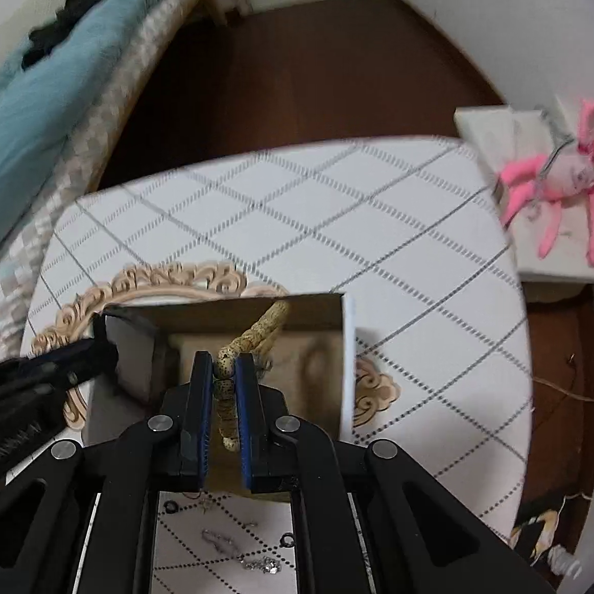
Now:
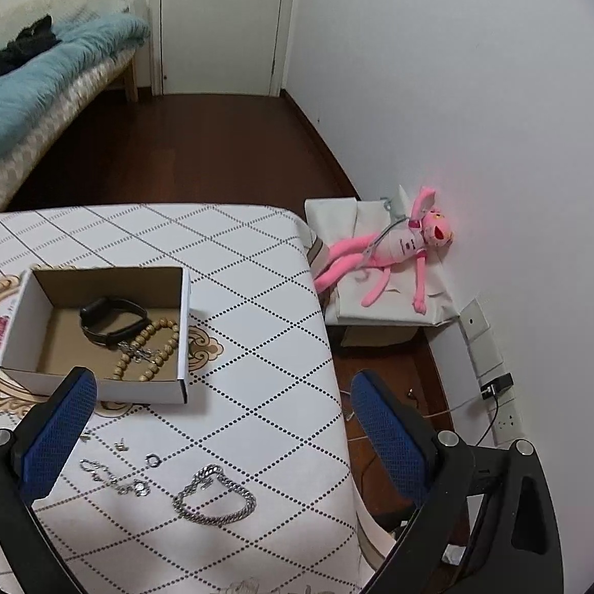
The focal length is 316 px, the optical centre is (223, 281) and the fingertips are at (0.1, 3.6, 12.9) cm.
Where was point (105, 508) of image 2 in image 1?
[228, 579]
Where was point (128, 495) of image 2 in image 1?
[255, 571]
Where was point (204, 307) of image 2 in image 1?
[372, 323]
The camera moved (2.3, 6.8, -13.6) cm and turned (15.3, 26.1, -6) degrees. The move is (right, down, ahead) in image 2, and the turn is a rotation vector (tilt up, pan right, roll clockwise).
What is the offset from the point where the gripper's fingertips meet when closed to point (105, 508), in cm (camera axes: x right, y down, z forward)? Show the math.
Same point in image 1: (228, 579)
Lens distortion: too large to triangulate
Depth by eye ~ 21.9 cm
Right of the camera ~ -10.7 cm
Down from the camera ~ 20.9 cm
Offset = (right, down, depth) - fingertips = (-10.7, 20.9, 21.9) - (0.1, 3.6, 12.9) = (-10.8, 17.3, 9.0) cm
Is that point where the fingertips would close? no
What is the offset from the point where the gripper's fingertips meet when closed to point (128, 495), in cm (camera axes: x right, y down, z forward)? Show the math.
Same point in image 1: (255, 571)
Lens distortion: too large to triangulate
Depth by eye ~ 23.0 cm
Right of the camera ~ -8.6 cm
Down from the camera ~ 19.5 cm
Offset = (right, down, depth) - fingertips = (-8.6, 19.5, 23.0) - (0.1, 3.6, 12.9) = (-8.7, 15.9, 10.1) cm
Is that point where the fingertips would close? no
